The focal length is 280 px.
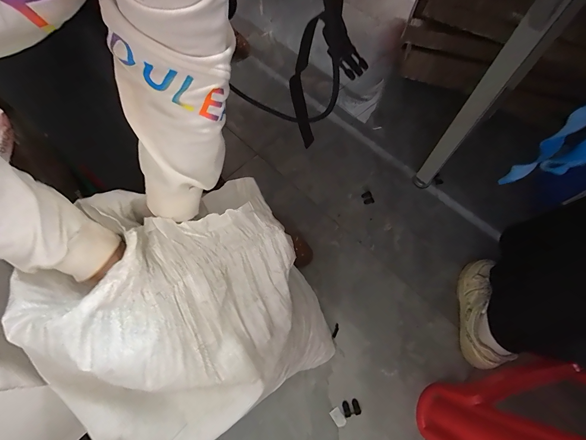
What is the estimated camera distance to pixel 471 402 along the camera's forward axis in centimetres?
52.7

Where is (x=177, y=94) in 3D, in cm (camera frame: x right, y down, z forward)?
(-10.2, -11.1, 24.9)

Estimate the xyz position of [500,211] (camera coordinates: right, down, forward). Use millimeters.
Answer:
(703, -27, 958)

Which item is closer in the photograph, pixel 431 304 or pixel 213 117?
pixel 213 117

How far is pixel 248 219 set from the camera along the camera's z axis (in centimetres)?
32.1

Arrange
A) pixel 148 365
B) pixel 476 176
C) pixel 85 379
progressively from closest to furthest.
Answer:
pixel 148 365 < pixel 85 379 < pixel 476 176

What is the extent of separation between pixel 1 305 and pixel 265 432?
523mm

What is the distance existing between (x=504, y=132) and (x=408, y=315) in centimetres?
74.0

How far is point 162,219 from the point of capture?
32.7cm

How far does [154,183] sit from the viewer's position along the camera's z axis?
1.028 feet

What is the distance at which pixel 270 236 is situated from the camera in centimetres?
35.7

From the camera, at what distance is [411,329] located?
0.678 m

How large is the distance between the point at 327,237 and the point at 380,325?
254 mm

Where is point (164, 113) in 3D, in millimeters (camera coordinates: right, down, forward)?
(-118, -98, 261)

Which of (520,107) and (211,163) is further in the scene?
(520,107)

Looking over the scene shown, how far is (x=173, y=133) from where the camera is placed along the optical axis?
0.271 metres

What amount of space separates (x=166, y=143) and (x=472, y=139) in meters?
1.135

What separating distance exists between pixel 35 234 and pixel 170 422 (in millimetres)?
281

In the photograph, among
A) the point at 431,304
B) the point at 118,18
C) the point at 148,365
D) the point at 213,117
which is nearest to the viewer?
the point at 118,18

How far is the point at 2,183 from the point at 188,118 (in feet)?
0.625

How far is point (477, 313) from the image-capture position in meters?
0.617

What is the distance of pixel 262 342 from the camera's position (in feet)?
1.338
